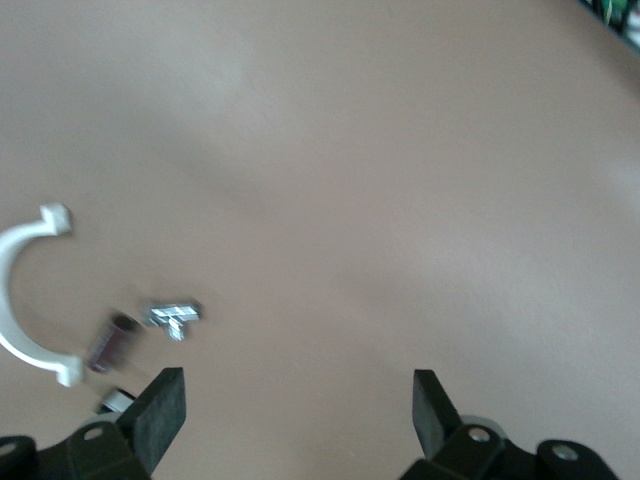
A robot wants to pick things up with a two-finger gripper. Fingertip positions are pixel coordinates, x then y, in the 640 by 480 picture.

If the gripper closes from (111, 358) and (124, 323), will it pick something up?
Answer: No

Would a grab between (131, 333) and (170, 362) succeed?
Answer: No

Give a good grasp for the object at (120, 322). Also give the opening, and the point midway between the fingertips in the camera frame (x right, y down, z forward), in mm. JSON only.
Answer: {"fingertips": [[100, 330], [135, 352]], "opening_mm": 46, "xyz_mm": [-233, 110, 437]}

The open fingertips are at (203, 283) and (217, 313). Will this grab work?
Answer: No

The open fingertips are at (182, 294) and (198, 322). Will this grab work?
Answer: Yes

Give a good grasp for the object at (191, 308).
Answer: [[162, 334], [184, 290]]

